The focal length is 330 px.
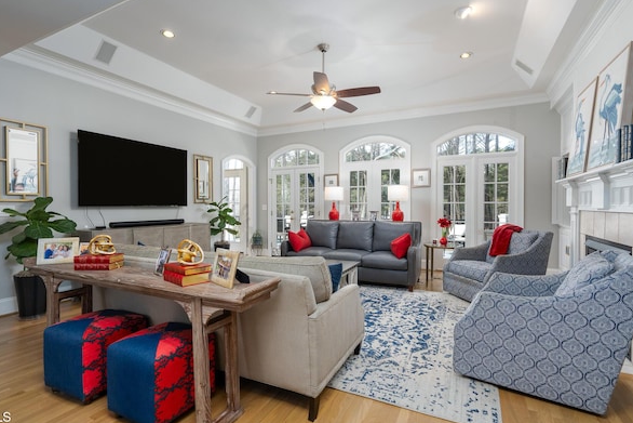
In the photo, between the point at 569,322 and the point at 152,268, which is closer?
the point at 569,322

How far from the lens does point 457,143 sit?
5.72 metres

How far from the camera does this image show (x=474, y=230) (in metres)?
5.59

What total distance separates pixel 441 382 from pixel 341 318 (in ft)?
2.78

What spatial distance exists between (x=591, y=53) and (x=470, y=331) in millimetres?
3183

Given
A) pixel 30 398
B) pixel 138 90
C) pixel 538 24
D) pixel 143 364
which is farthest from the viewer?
pixel 138 90

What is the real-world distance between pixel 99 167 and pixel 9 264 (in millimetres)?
1487

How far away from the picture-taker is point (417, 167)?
598 cm

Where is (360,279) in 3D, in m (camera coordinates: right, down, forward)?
(0.66, 1.02, 4.88)

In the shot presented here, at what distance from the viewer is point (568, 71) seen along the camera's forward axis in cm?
394

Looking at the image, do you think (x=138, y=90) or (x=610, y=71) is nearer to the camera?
(x=610, y=71)

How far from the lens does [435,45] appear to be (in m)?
4.15

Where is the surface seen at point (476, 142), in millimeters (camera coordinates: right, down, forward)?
(2768, -1192, 5572)

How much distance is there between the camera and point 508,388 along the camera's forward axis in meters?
2.18

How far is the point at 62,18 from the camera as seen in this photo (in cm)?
257

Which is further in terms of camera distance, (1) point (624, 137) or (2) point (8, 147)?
(2) point (8, 147)

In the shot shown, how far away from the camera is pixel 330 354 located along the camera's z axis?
2040 mm

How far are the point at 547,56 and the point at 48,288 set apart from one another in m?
5.44

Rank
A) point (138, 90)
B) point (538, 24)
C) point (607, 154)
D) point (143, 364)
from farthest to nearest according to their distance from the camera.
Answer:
point (138, 90) → point (538, 24) → point (607, 154) → point (143, 364)

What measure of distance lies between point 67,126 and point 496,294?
200 inches

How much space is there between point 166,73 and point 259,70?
1.38m

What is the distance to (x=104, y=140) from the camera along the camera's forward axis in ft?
14.7

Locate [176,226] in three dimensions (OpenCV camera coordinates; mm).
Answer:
(-2158, 233, 5077)
